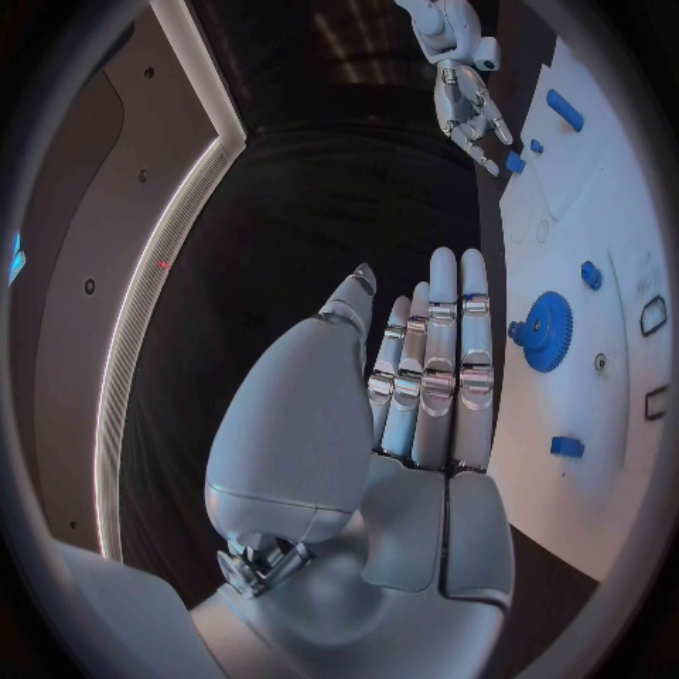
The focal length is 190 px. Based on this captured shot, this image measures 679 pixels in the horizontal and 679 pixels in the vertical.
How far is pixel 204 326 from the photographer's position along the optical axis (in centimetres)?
74.4

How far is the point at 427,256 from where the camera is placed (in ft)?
1.98

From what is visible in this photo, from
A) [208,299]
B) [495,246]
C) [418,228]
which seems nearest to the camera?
[495,246]

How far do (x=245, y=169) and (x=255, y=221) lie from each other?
51.6cm

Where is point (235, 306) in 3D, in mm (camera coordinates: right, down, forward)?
(-444, -115, 726)

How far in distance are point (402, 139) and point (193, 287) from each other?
126.9 centimetres

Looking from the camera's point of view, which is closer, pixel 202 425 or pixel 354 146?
pixel 202 425

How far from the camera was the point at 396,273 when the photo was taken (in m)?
0.61

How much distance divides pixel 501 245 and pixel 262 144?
149.7 cm

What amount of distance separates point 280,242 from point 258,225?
188 millimetres

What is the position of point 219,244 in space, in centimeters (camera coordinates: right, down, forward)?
(-64.4, -40.9, 84.6)

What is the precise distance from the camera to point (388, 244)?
63.9 centimetres

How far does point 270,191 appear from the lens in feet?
2.77

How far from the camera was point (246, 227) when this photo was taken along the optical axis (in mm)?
822

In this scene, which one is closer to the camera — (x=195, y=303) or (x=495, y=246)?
(x=495, y=246)

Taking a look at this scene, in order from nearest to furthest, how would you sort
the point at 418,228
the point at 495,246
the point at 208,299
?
the point at 495,246 → the point at 418,228 → the point at 208,299

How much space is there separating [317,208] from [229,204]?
61.5 centimetres

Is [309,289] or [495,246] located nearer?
[495,246]

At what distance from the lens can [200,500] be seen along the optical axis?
0.56 meters

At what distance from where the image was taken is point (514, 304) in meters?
0.20

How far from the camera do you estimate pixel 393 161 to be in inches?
28.79

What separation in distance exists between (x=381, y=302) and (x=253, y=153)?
1.27 m

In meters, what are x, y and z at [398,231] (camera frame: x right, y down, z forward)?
(0.204, -0.320, 0.643)
